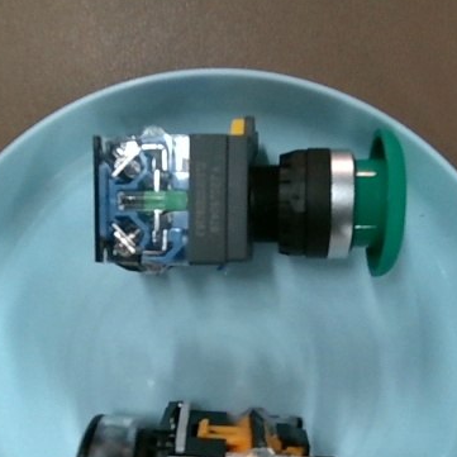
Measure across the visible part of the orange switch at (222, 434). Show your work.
Physical span ≈ 1.7 cm
Endpoints: (196, 434), (251, 434)
Span in the image = 251 - 196 = 55 px
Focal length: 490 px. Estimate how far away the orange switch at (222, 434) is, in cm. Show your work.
Depth = focal length × physical span / span in the image = 490 × 1.7 / 55 = 15.1 cm
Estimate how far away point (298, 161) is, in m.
0.122
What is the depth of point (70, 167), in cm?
14.6
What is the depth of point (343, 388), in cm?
15.8
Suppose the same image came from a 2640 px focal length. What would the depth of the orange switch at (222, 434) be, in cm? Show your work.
Depth = focal length × physical span / span in the image = 2640 × 1.7 / 55 = 81.6 cm
